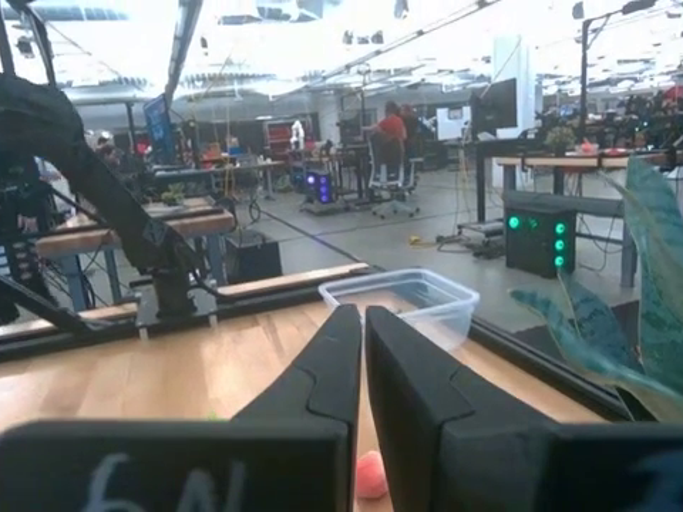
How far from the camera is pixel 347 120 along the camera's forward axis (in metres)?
5.083

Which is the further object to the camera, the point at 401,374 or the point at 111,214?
the point at 111,214

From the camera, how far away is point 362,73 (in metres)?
5.016

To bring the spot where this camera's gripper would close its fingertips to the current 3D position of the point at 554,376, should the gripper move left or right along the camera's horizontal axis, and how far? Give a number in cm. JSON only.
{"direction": "right", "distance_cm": 21.4}

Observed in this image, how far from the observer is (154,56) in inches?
176.02

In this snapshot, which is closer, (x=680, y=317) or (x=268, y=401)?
(x=268, y=401)

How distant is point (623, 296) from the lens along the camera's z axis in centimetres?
253.6

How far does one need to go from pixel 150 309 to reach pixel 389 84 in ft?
15.764

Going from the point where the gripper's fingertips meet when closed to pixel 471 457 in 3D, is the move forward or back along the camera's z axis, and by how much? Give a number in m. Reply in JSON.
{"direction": "back", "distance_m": 0.059}

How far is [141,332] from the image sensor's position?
0.722 metres

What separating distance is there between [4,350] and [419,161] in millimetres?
4735

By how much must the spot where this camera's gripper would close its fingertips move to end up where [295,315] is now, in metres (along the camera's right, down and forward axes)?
(-0.084, 0.080, 0.660)

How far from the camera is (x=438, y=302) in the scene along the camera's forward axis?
0.644 m

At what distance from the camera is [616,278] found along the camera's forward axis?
281.6cm

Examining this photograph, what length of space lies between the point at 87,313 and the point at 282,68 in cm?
462.0

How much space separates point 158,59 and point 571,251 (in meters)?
4.082

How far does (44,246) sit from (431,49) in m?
4.318

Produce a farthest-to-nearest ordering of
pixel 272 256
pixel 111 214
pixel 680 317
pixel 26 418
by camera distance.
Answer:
pixel 272 256
pixel 111 214
pixel 26 418
pixel 680 317

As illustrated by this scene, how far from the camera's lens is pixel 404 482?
7.6cm

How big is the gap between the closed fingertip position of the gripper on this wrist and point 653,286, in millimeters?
174

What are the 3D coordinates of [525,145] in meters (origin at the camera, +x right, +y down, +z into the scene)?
(1.339, -0.805, 3.412)

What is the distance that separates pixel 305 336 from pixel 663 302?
0.518 meters

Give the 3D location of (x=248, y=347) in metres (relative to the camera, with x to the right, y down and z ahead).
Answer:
(-0.135, 0.132, 0.662)

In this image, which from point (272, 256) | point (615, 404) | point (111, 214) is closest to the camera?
point (615, 404)

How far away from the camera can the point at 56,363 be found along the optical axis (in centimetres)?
66.0

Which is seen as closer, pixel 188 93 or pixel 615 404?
pixel 615 404

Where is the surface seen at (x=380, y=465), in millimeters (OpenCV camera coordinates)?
(31, 169, 374)
